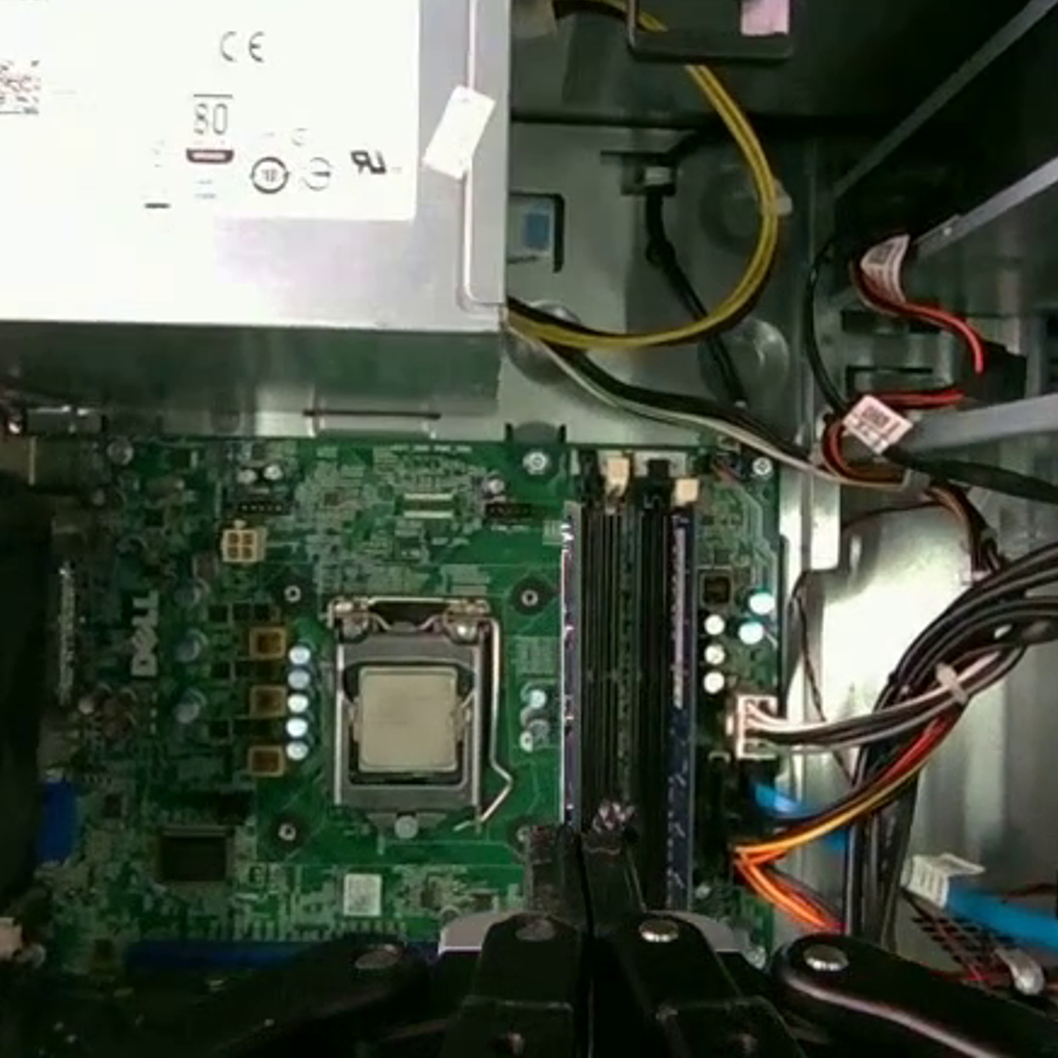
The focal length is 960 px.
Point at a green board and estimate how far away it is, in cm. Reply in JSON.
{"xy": [192, 766], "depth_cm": 30.3}
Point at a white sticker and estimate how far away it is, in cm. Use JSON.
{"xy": [456, 139], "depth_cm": 16.7}
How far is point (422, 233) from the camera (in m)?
0.167
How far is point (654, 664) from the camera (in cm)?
30.2
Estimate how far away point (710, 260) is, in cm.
32.4
